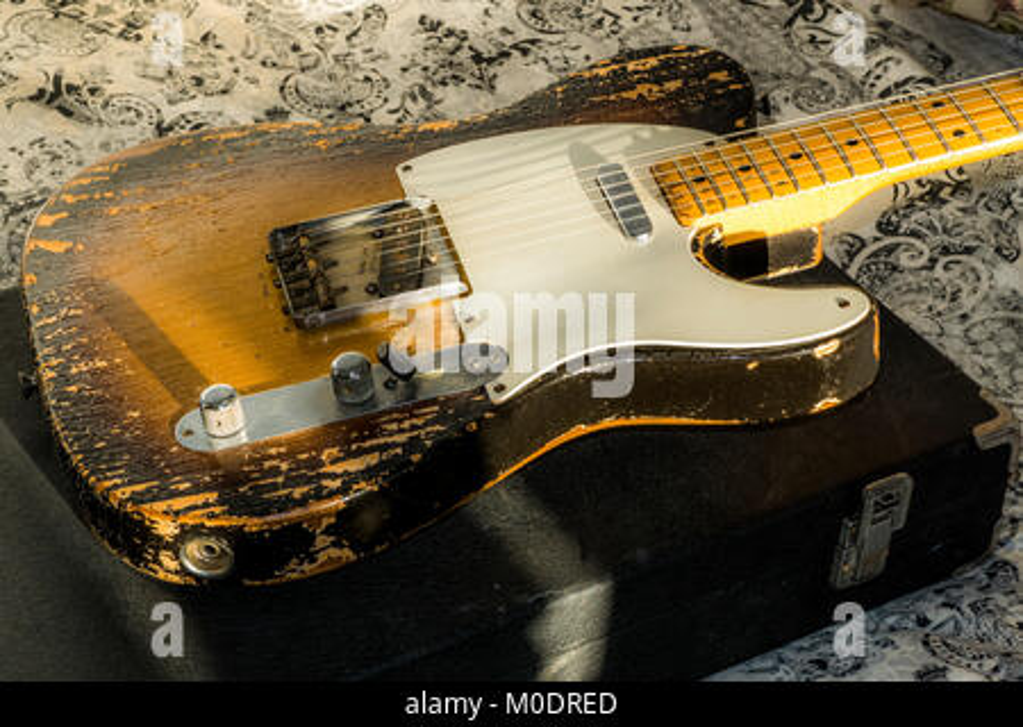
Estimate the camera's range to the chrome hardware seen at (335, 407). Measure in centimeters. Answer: 77.2 centimeters.
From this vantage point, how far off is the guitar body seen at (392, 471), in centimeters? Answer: 75.7 centimeters.
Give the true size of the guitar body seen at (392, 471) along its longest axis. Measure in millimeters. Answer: 357 millimeters.
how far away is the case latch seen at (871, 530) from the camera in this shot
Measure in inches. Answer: 32.0 inches.
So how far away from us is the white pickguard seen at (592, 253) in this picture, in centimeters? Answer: 81.9 centimeters.
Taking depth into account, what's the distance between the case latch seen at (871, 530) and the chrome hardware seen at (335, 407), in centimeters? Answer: 25.5 centimeters.
